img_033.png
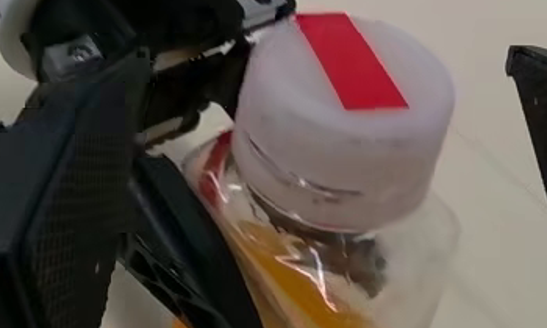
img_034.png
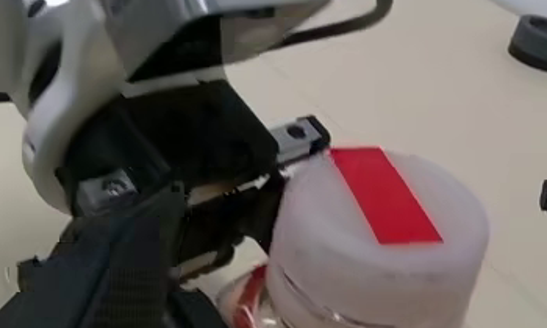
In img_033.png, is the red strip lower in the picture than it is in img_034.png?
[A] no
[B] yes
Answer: A
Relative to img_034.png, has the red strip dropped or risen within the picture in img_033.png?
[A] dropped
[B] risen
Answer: B
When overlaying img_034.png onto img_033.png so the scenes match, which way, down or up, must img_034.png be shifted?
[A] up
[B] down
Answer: A
